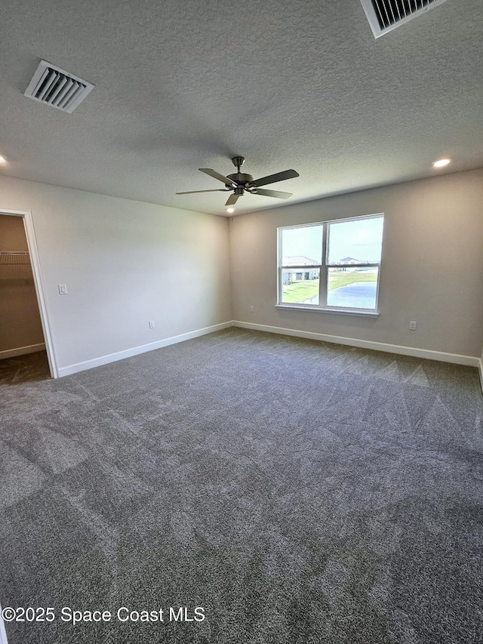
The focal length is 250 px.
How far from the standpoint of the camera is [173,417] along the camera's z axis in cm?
250

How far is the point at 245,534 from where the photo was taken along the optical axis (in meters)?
1.39

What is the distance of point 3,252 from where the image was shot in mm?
4234

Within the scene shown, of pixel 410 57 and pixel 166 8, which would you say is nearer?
pixel 166 8

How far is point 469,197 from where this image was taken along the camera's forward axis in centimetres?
320

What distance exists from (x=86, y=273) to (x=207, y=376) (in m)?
2.31

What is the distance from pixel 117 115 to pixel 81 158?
96cm

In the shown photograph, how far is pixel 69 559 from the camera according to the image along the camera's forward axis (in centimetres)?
130

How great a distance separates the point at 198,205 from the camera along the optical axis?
4.46 m

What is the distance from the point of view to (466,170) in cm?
316

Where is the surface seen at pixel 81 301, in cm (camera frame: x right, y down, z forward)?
(-232, -30, 369)

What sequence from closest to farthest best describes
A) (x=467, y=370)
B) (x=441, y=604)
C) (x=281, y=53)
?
1. (x=441, y=604)
2. (x=281, y=53)
3. (x=467, y=370)

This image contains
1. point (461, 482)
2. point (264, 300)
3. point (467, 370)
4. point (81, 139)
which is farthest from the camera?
point (264, 300)

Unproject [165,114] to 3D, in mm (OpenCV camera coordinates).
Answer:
(-556, -1521, 1864)

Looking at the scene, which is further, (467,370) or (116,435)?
(467,370)

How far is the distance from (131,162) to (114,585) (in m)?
3.29

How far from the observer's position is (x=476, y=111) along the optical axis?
194 cm

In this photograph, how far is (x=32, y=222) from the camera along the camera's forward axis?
10.4 ft

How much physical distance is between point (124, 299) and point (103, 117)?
2.70m

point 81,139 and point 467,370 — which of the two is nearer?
point 81,139

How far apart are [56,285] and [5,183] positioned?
1250 millimetres

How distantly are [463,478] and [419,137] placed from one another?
2808 mm

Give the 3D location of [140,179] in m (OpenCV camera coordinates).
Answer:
(-1.25, -1.76, 3.14)
